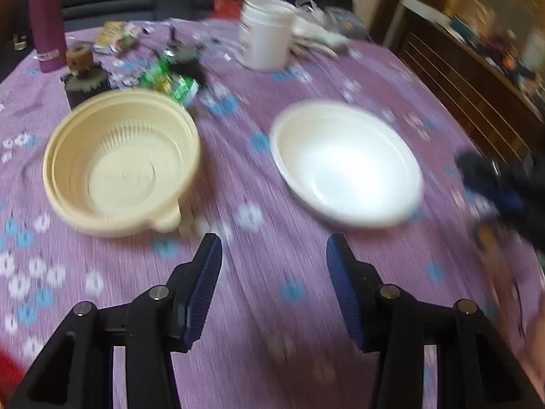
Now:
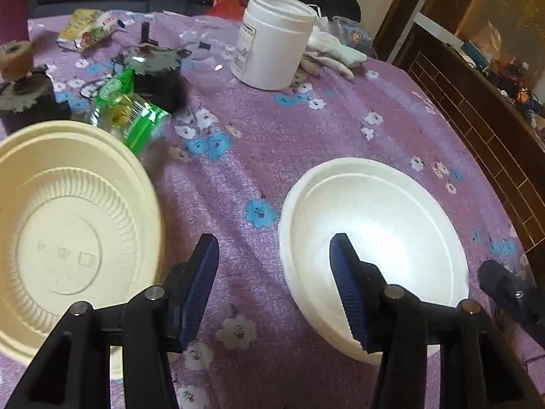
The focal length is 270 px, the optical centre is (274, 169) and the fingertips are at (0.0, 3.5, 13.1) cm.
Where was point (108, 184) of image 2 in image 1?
[160, 132]
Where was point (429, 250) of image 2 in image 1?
[393, 170]
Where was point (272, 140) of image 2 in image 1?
[270, 103]
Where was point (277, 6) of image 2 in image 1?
[265, 7]
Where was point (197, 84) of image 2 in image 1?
[212, 70]
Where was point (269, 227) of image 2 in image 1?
[269, 152]
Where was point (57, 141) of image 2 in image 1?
[123, 105]
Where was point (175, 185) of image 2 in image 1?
[204, 131]
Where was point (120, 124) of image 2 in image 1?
[166, 93]
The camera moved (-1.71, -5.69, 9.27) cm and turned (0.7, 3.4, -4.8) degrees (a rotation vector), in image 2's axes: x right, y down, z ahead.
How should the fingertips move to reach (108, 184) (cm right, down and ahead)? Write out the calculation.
In image 1: (160, 132)
Lens distortion: too large to triangulate
Depth ~ 15.4 cm
Right of the camera ~ -11.0 cm
Down from the camera ~ 1.0 cm
Offset = (right, down, depth) - fingertips = (-11.0, 1.0, 15.4) - (0.0, 3.5, 13.1) = (-11.0, -2.5, 2.3) cm
Would the fingertips close on that exact spot? no
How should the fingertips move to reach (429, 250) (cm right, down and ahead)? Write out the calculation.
In image 1: (393, 170)
Lens distortion: too large to triangulate
Depth ~ 18.7 cm
Right of the camera ~ 12.6 cm
Down from the camera ~ 6.6 cm
Offset = (right, down, depth) - fingertips = (12.6, 6.6, 18.7) - (0.0, 3.5, 13.1) = (12.6, 3.1, 5.6) cm
Would the fingertips close on that exact spot? no
